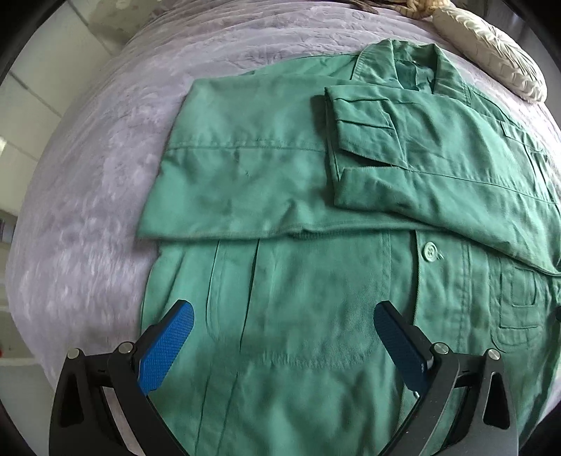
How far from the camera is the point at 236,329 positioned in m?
0.172

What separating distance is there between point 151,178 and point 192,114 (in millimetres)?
101

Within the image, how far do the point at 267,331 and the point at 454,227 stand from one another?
0.205 meters

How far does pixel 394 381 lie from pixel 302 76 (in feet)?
1.167

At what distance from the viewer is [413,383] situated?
60mm

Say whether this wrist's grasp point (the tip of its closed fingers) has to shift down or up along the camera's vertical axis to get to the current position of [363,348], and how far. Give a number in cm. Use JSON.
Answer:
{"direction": "down", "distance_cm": 5.3}

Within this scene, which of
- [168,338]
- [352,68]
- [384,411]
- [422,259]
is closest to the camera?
[168,338]

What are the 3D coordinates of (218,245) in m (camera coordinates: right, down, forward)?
(-0.058, 0.006, 0.189)

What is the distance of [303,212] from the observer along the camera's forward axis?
19.1cm

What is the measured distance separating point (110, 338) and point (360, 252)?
28.0cm

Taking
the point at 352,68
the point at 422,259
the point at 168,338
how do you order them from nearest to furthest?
the point at 168,338, the point at 422,259, the point at 352,68

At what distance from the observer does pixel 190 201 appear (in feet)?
0.651

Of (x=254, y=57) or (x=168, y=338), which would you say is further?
(x=254, y=57)

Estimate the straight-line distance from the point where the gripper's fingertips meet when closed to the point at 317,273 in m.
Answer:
0.061

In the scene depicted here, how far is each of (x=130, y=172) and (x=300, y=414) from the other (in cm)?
32.5

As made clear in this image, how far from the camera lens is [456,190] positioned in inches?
6.95

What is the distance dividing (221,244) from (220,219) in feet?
0.074

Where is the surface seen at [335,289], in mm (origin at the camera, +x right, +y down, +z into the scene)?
(44, 43, 175)

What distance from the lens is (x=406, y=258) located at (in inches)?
6.73

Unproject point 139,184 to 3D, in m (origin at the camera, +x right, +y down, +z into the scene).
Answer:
(-0.172, -0.064, 0.214)

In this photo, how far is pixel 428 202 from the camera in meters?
0.175

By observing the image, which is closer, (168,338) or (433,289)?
(168,338)

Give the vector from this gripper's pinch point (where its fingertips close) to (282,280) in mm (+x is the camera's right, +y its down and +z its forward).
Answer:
(0, 2, 54)

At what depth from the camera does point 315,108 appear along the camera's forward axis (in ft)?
0.723

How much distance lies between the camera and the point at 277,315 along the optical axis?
176mm

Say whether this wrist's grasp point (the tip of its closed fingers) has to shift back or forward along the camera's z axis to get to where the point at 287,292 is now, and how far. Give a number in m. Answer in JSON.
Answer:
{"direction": "forward", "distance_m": 0.051}

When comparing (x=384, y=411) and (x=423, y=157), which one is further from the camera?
(x=423, y=157)
